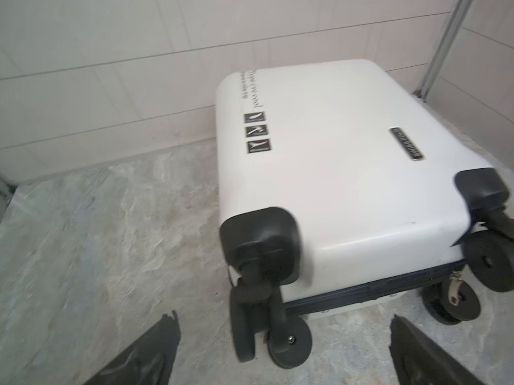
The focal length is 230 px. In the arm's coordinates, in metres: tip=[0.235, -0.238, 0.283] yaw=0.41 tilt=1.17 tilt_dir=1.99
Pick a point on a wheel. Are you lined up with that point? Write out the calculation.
Wheel: pixel (289, 359)
Where the gripper would land if it went straight down: (283, 382)
Gap right in the picture ≈ 0.008 m
Gap up in the picture ≈ 0.023 m
Picture right, in the arm's axes = (cos(yaw), sin(yaw)) = (cos(0.41), sin(0.41)) = (0.917, 0.399)
Picture up, in the arm's axes = (-sin(yaw), cos(yaw)) = (-0.399, 0.917)
Move = gap right * picture right + gap up * picture up = 0.008 * (0.917, 0.399) + 0.023 * (-0.399, 0.917) = (-0.002, 0.024) m
Goal = tip + move = (0.235, -0.238) + (-0.002, 0.024) = (0.233, -0.214) m
Distance to move = sqrt((-0.002)^2 + 0.024^2) = 0.024 m
Lined up (within 0.02 m)? 0.024 >= 0.02, so no
